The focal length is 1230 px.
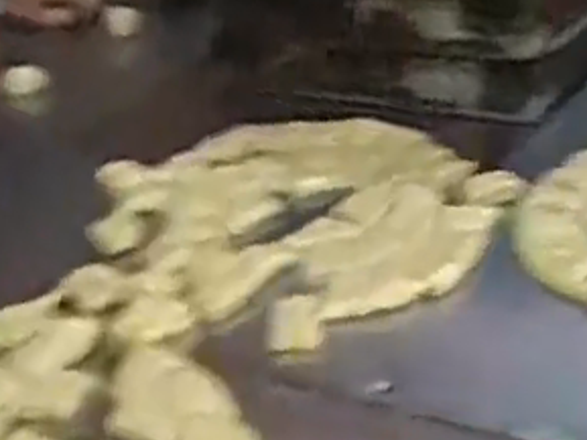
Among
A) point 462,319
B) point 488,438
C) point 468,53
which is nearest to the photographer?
point 488,438

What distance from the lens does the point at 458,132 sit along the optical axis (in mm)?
1106

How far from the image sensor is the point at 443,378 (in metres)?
0.77

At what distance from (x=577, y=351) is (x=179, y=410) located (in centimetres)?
25.2

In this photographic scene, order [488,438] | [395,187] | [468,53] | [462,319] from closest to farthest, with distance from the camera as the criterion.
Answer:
[488,438], [462,319], [395,187], [468,53]

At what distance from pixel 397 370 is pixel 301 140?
0.31 meters

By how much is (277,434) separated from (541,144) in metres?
0.48

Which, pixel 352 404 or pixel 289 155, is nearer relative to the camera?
pixel 352 404

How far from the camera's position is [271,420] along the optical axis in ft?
2.46

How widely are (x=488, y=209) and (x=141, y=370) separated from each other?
0.950ft

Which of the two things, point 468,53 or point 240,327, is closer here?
point 240,327

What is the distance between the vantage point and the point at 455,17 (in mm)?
1036

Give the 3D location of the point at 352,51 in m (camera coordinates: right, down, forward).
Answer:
(0.054, -0.153, 1.110)

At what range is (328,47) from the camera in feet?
3.69

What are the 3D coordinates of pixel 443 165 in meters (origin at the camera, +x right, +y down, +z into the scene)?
(0.121, -0.044, 0.981)

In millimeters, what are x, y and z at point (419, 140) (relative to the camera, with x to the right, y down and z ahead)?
(107, -67, 1039)

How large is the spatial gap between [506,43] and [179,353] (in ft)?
1.34

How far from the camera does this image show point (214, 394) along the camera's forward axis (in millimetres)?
773

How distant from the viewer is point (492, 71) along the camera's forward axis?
1.07 meters

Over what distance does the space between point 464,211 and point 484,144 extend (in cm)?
21.6

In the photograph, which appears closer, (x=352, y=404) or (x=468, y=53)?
(x=352, y=404)

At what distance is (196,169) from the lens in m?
1.01

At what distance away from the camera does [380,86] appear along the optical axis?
3.681 ft
